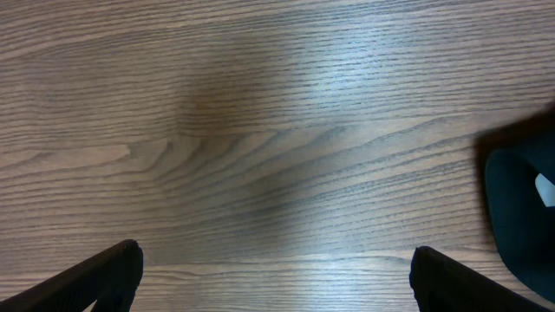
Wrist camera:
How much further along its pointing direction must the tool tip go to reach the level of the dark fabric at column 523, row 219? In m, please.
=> 0.122 metres
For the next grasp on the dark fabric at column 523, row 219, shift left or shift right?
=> right
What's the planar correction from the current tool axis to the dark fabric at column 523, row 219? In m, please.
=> right by 0.211 metres / down by 0.082 metres
